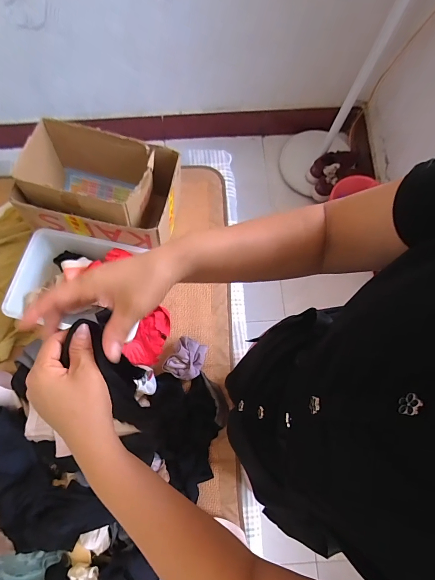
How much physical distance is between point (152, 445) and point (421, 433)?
55.2 centimetres

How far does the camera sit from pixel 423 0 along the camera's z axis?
1287 mm

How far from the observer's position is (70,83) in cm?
156.9

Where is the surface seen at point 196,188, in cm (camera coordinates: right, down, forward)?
(-8.1, -28.9, 107.8)

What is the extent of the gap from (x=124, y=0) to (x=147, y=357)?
133.1 cm

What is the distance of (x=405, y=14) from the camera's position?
52.68 inches

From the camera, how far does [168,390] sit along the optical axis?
2.629ft

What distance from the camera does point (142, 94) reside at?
5.618 feet

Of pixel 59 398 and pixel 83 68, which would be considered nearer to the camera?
pixel 59 398

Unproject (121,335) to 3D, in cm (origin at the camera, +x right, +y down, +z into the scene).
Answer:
(-9.2, 4.7, 27.9)

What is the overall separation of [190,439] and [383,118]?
1637mm

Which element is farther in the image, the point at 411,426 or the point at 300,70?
the point at 300,70

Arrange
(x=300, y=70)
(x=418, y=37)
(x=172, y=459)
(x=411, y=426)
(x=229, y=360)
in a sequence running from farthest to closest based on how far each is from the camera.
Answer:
1. (x=300, y=70)
2. (x=418, y=37)
3. (x=229, y=360)
4. (x=172, y=459)
5. (x=411, y=426)

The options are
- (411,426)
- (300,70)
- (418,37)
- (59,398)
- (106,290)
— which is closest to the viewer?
(59,398)

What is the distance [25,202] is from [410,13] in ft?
4.540

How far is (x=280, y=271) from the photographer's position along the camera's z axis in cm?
40.5

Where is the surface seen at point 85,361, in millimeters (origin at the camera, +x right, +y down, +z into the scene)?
(-123, 69, 264)

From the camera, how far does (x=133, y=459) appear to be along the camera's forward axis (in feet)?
0.836

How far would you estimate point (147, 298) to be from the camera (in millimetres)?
292

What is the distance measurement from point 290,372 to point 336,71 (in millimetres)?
1556

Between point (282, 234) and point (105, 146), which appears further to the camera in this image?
point (105, 146)

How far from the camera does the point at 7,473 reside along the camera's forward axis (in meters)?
0.586

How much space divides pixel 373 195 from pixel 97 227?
684 mm
